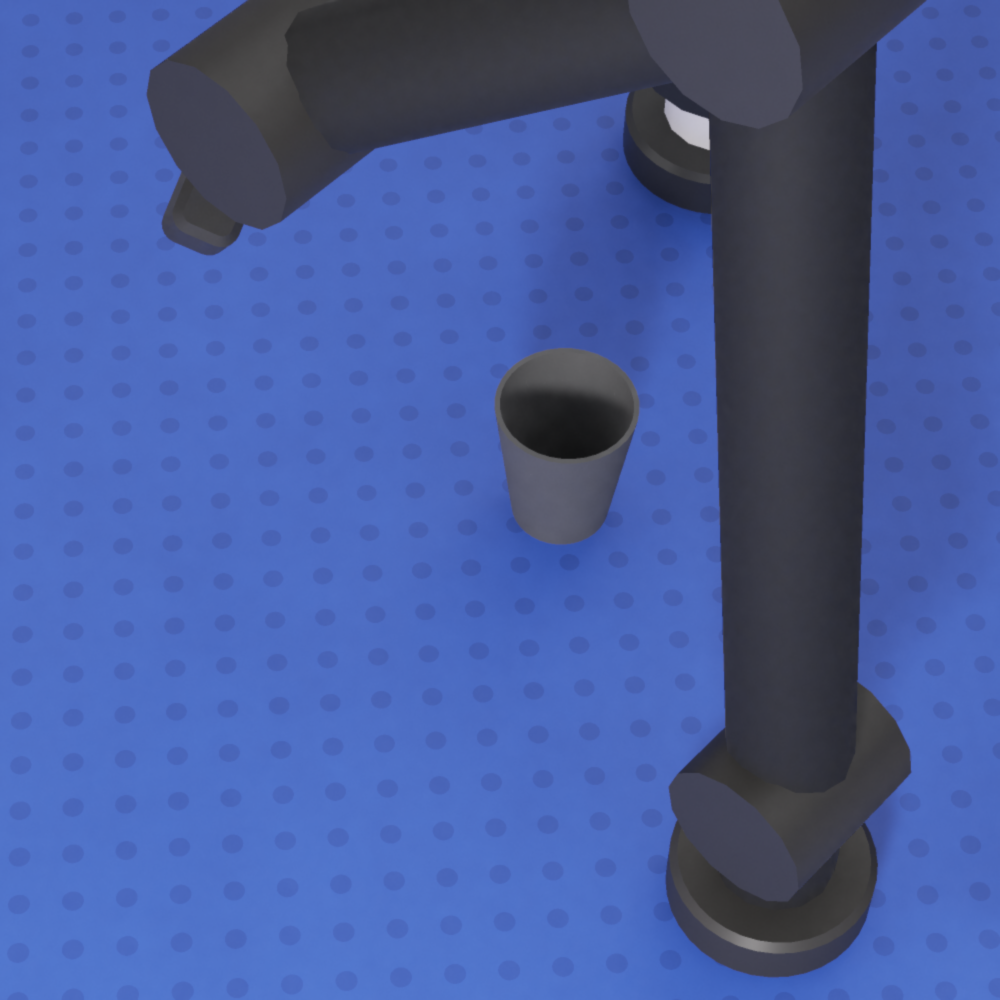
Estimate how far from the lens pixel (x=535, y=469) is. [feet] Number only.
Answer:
5
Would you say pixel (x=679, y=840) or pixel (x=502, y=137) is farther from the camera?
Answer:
pixel (x=502, y=137)
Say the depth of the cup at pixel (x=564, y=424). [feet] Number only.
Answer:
5
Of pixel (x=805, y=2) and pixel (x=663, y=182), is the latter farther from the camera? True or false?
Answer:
true
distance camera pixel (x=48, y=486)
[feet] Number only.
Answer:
5
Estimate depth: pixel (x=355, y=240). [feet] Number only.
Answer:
6
